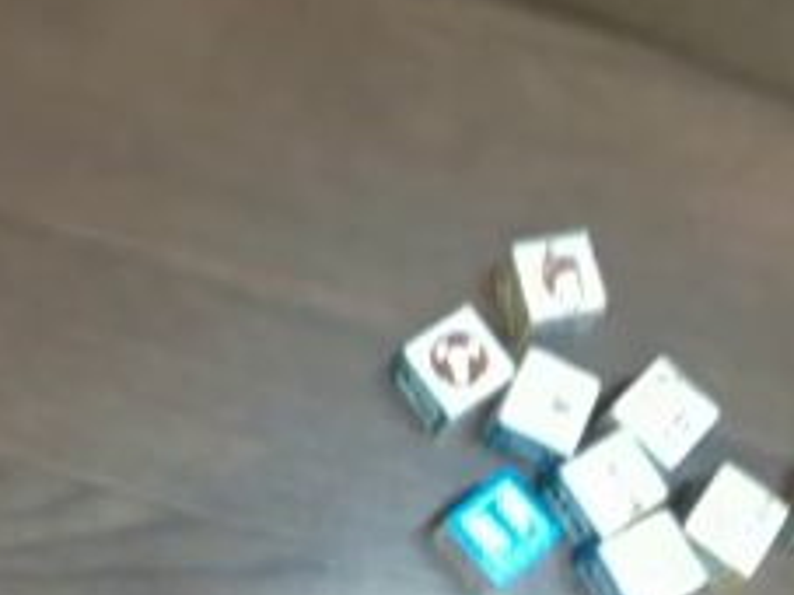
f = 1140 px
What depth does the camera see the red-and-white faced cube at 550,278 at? 41.7cm
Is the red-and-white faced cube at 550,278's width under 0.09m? yes
